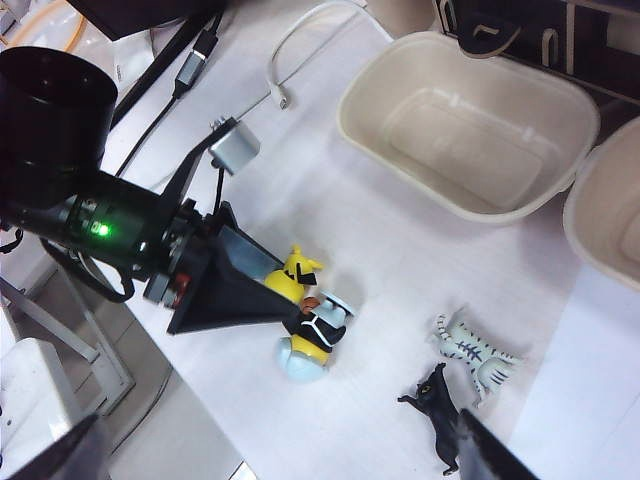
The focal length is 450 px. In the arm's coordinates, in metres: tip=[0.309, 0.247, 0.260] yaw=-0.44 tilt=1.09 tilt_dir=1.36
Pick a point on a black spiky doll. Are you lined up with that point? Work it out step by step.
Black spiky doll: pixel (440, 410)
Where the gripper would land if lowered straight down: (461, 462)
Error right in the picture ~ -0.006 m
Error up in the picture ~ 0.028 m
Picture right, in the arm's axes = (cos(yaw), sin(yaw)) = (cos(-0.44), sin(-0.44)) = (0.905, -0.426)
Picture up, in the arm's axes = (-sin(yaw), cos(yaw)) = (0.426, 0.905)
Move = error right * picture right + error up * picture up = -0.006 * (0.905, -0.426) + 0.028 * (0.426, 0.905) = (0.006, 0.028) m
Goal = tip + move = (0.309, 0.247) + (0.006, 0.028) = (0.315, 0.275) m
Length of the move = sqrt(0.006**2 + 0.028**2) = 0.029 m
Lined up (within 0.02 m)? 0.029 >= 0.02, so no
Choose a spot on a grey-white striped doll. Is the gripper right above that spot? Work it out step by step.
Grey-white striped doll: pixel (472, 355)
Where the gripper would land if lowered straight down: (461, 462)
Error right in the picture ~ 0.017 m
Error up in the picture ~ 0.061 m
Picture right, in the arm's axes = (cos(yaw), sin(yaw)) = (cos(-0.44), sin(-0.44)) = (0.905, -0.426)
Picture up, in the arm's axes = (-sin(yaw), cos(yaw)) = (0.426, 0.905)
Move = error right * picture right + error up * picture up = 0.017 * (0.905, -0.426) + 0.061 * (0.426, 0.905) = (0.041, 0.048) m
Goal = tip + move = (0.309, 0.247) + (0.041, 0.048) = (0.350, 0.295) m
Length of the move = sqrt(0.041**2 + 0.048**2) = 0.063 m
Lined up (within 0.02 m)? 0.063 >= 0.02, so no
